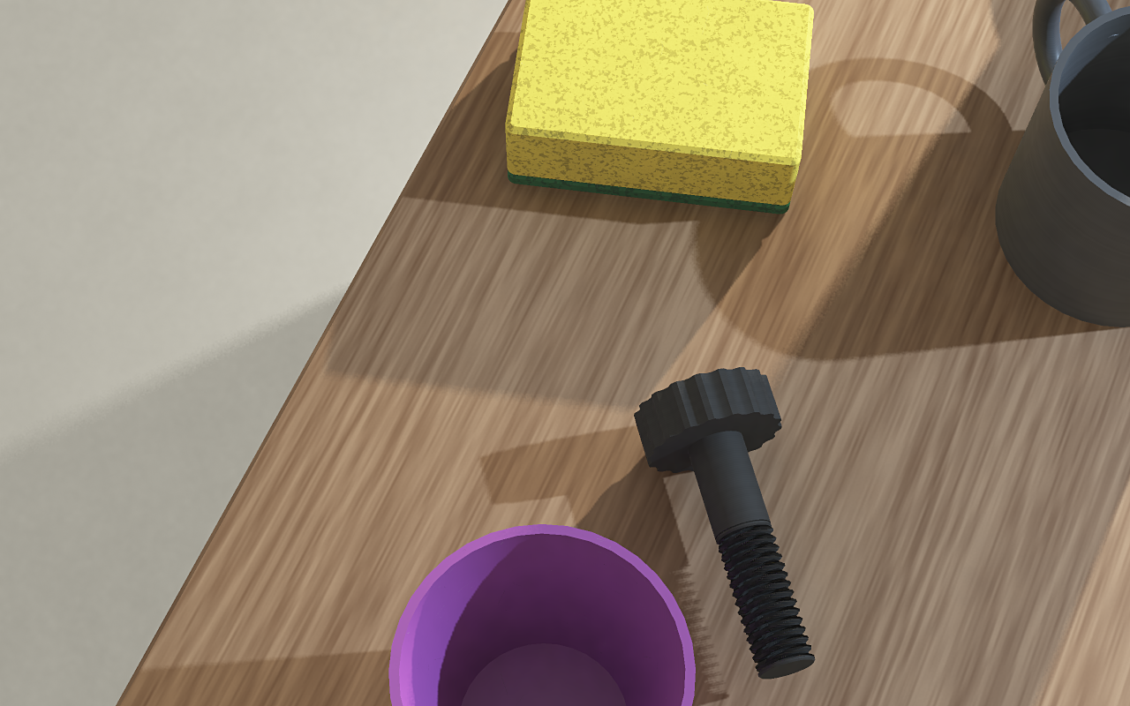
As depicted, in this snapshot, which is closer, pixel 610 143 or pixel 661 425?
pixel 661 425

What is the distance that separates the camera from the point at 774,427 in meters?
0.626

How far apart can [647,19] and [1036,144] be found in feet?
0.489

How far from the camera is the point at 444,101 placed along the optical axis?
1723 millimetres

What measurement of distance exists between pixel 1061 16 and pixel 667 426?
0.835 feet

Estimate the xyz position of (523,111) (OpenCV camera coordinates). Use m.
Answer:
(-0.015, -0.087, 0.660)

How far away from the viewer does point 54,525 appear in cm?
155.1

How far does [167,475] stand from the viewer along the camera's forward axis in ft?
5.150

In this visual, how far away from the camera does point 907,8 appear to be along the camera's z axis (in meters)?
0.726

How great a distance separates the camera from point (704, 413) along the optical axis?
1.984ft

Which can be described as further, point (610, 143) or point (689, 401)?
point (610, 143)

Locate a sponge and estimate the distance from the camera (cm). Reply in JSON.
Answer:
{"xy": [662, 100], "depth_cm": 66.2}

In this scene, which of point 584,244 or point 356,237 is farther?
point 356,237

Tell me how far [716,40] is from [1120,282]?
0.169 metres

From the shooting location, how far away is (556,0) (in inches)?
26.75

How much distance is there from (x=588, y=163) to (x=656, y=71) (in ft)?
0.136

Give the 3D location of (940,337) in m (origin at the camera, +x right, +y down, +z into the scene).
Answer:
(0.137, -0.006, 0.668)

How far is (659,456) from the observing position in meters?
0.622
